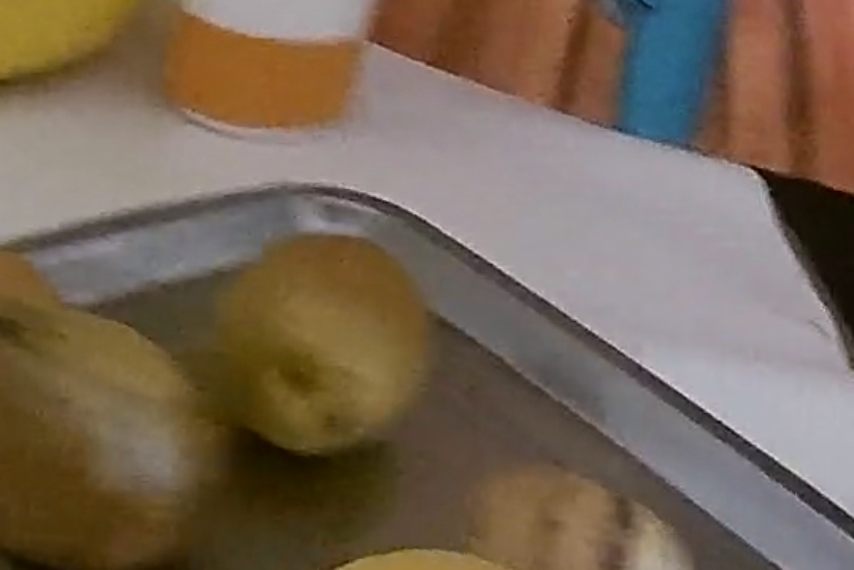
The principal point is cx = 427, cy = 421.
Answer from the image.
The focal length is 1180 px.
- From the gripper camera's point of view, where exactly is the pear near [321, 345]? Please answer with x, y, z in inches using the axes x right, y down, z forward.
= (-0.9, -1.0, 10.7)
